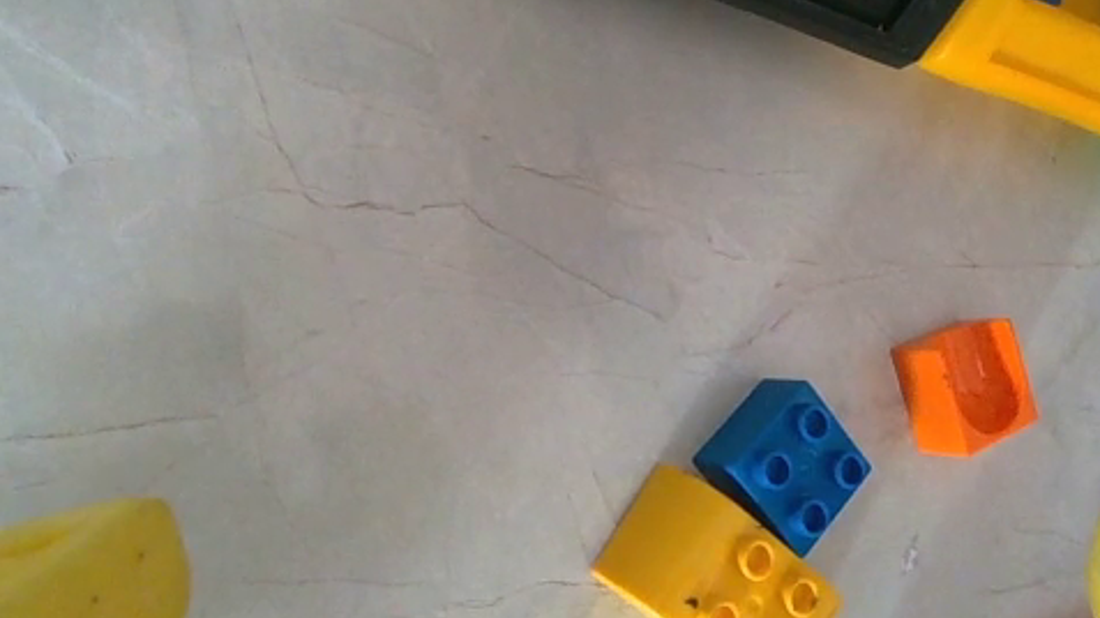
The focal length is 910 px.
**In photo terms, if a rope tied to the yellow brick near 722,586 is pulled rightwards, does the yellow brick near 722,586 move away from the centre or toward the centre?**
Away from the centre

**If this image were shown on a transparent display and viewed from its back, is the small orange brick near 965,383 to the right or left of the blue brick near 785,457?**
Left

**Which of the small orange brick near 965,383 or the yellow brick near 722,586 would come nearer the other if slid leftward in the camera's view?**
The small orange brick

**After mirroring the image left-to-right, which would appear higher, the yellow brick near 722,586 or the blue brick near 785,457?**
The blue brick

